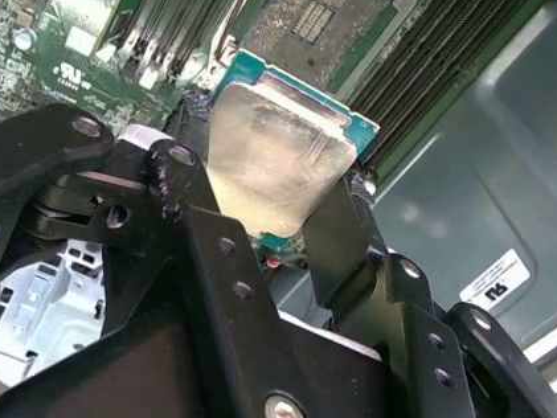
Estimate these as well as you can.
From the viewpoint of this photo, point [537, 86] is 9.7 in away.
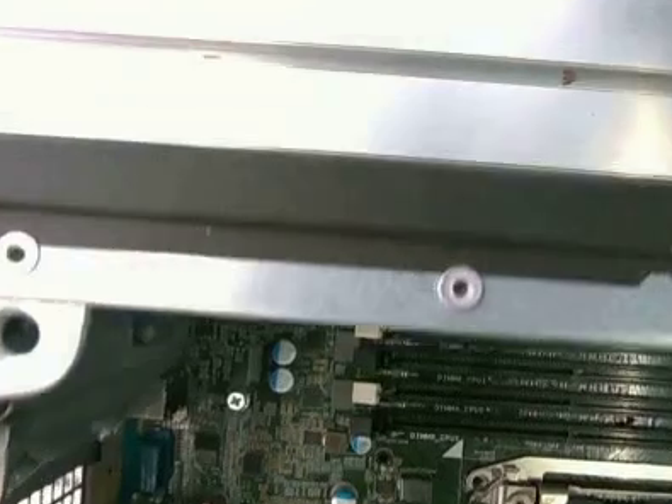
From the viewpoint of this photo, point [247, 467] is 8.7 in away.
